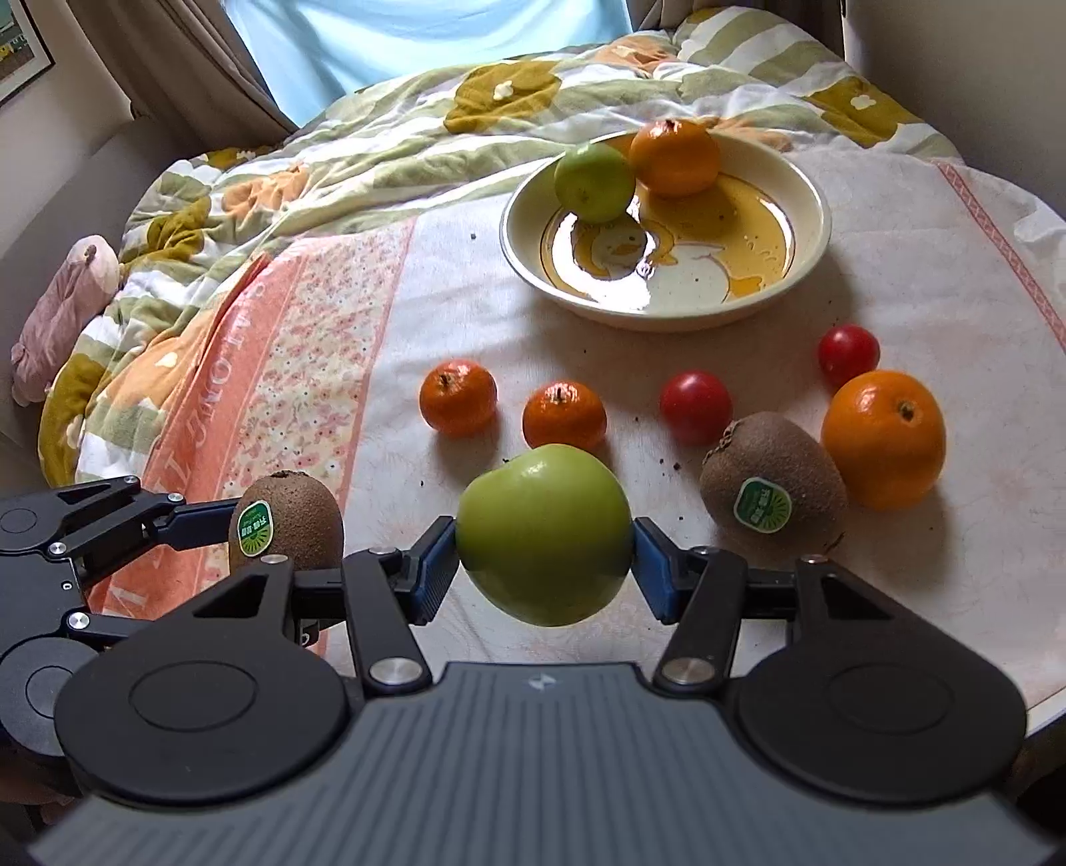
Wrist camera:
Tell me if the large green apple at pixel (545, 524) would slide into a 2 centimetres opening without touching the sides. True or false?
false
